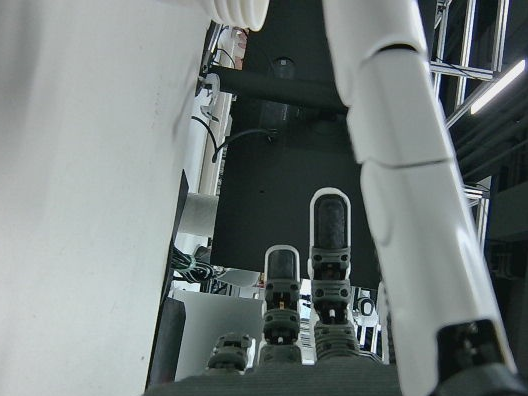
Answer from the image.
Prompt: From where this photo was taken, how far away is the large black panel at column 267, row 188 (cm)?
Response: 76.5

